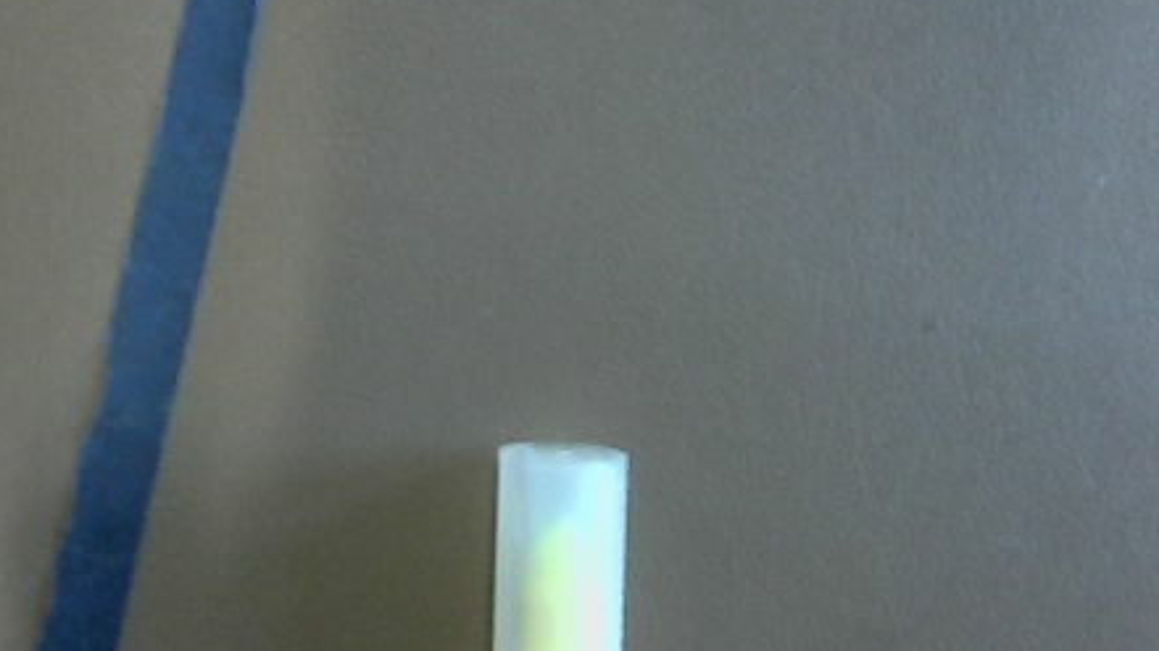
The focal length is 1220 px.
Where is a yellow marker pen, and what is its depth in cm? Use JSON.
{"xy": [557, 639], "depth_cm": 14.7}
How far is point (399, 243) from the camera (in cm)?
15.8
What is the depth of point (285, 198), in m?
0.158
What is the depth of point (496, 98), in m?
0.159
